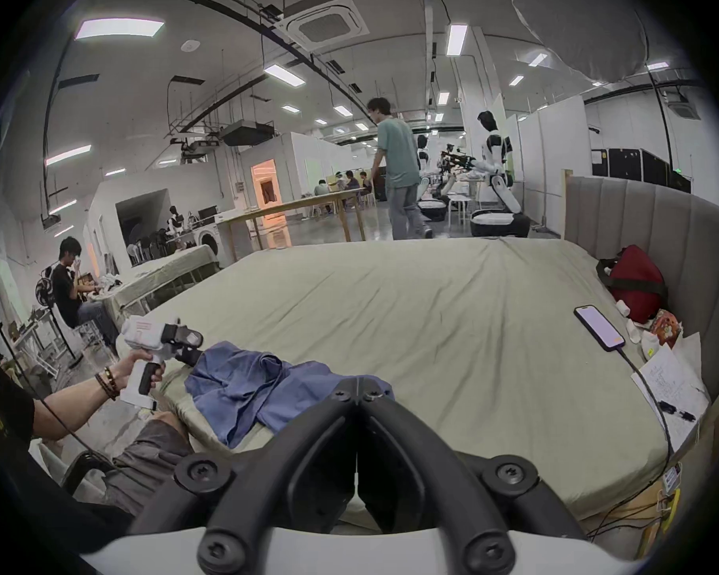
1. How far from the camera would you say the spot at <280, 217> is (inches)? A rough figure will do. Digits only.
293
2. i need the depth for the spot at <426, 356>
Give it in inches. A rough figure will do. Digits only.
16
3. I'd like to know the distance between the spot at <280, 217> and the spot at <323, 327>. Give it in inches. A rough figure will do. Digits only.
310
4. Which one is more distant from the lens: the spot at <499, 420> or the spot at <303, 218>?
spot at <303, 218>
